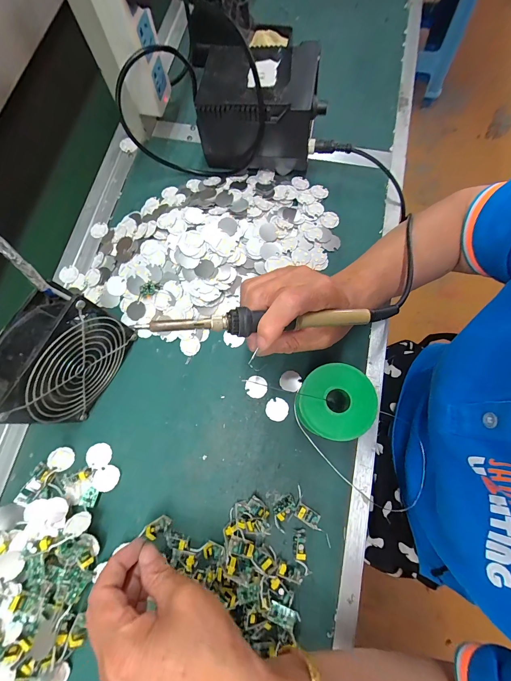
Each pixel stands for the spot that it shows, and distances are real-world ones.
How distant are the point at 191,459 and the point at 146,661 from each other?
0.538ft

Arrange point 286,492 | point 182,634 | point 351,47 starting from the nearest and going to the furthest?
point 182,634, point 286,492, point 351,47

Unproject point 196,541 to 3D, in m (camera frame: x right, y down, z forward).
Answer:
(-0.061, 0.208, 0.303)

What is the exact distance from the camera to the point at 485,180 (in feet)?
6.891

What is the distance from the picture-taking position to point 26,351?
23.6cm

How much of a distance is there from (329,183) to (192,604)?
1.573 feet

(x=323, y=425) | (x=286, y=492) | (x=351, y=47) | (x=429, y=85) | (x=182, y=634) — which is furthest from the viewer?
(x=429, y=85)

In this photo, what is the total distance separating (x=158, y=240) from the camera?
367 millimetres

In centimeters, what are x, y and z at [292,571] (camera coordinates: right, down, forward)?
(3.6, 22.8, 28.8)

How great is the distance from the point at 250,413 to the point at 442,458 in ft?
0.630

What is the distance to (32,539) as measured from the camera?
0.276 metres

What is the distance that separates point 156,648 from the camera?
17.5 centimetres

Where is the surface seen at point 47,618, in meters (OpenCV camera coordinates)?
(-0.196, 0.262, 0.277)

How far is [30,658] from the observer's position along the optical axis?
0.866ft

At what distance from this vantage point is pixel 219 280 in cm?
35.6

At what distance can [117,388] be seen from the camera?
0.344 meters

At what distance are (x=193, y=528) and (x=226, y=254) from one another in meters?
0.309

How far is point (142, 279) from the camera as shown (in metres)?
0.366

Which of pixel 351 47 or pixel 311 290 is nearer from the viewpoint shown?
pixel 311 290

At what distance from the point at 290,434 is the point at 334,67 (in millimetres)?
890

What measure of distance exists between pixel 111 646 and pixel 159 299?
11.90 inches

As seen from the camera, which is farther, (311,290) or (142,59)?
(142,59)
